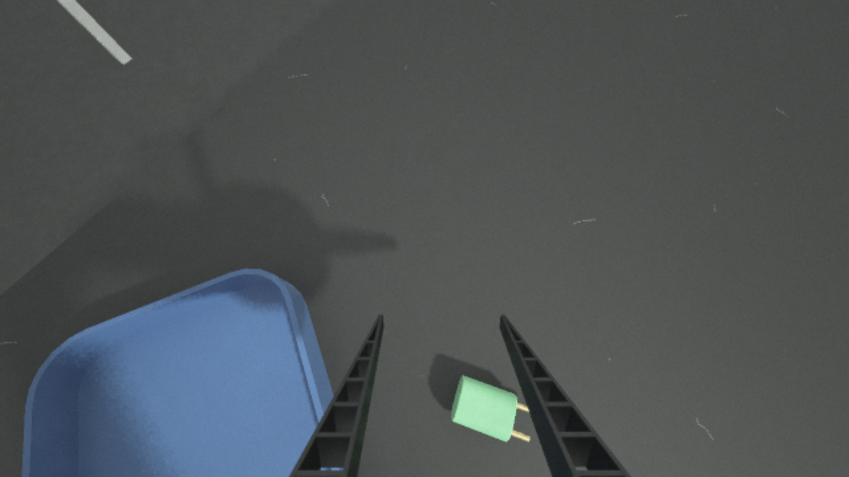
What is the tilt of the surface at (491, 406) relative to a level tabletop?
1°
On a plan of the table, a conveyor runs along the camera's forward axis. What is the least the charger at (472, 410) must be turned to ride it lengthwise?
71°
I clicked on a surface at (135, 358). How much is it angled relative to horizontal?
0°
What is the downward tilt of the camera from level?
68°
